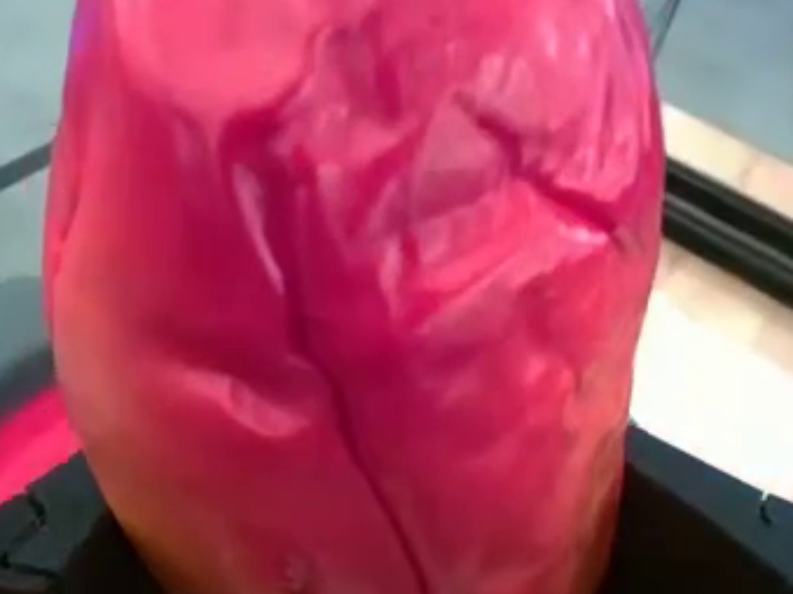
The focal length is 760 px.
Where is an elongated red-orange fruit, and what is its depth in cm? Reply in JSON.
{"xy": [361, 265], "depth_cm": 6.1}
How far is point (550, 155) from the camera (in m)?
0.065
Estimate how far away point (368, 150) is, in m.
0.061
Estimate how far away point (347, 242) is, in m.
0.061
